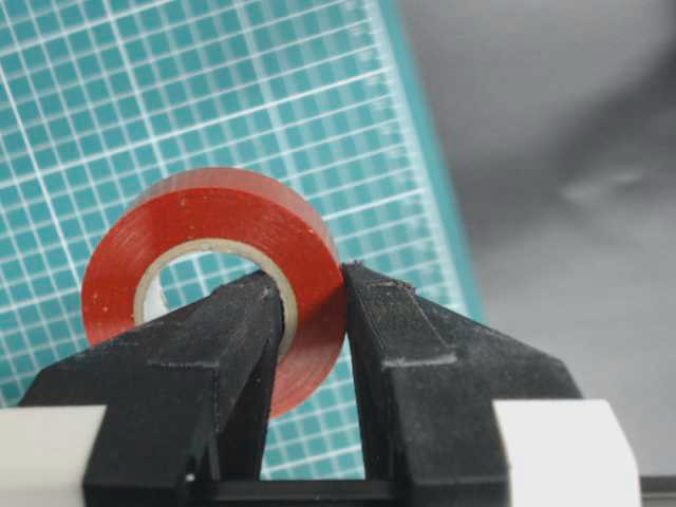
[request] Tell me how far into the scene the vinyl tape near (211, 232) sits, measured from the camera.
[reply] ~5.7 in
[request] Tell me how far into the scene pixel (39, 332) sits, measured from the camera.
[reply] ~11.9 in
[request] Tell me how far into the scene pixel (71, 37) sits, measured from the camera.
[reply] ~11.2 in
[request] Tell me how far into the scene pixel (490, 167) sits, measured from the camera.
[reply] ~11.5 in
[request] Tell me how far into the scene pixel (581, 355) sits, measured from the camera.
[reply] ~12.0 in
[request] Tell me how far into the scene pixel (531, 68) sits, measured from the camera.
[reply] ~11.3 in
